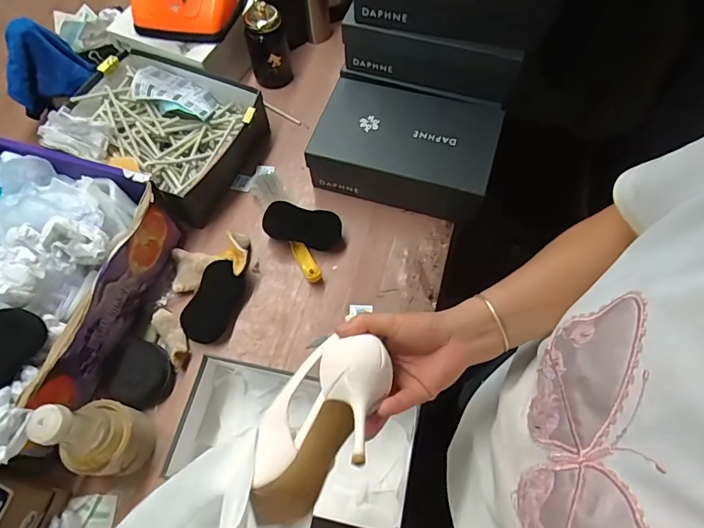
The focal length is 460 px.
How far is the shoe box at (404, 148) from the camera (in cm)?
80.7
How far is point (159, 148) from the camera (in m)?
0.775
